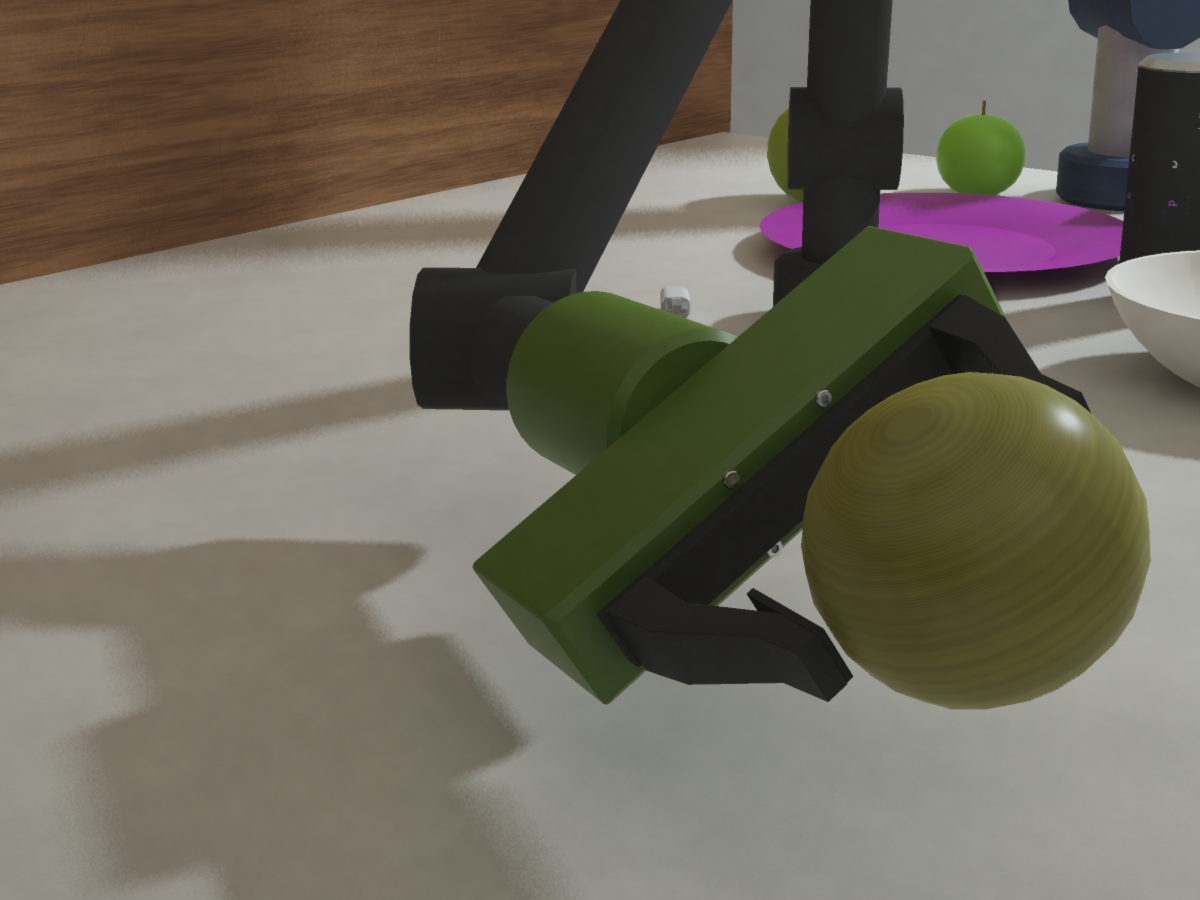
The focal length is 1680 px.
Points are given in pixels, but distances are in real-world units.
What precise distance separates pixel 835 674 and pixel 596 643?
0.073m

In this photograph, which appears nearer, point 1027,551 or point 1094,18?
point 1027,551

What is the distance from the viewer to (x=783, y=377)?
459 millimetres

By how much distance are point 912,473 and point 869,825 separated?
0.123m

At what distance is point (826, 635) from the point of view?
1.254 feet

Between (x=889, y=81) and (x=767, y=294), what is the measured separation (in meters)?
3.415

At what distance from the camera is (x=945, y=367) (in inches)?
18.06

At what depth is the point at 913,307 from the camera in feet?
1.499

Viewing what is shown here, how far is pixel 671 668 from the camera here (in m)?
0.421

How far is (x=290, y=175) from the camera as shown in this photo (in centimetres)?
114.6

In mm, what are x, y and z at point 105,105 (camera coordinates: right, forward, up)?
(-302, 1025, 211)

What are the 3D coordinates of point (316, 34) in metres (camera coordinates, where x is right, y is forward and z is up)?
(-0.192, 1.138, 0.282)

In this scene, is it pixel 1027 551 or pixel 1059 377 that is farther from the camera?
pixel 1059 377

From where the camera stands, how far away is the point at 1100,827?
0.435 meters

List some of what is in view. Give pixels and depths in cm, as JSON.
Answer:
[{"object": "plug", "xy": [675, 301], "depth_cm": 90.1}]

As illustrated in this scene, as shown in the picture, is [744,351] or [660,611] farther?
[744,351]

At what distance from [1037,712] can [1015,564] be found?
16.3 cm

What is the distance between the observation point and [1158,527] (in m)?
0.626
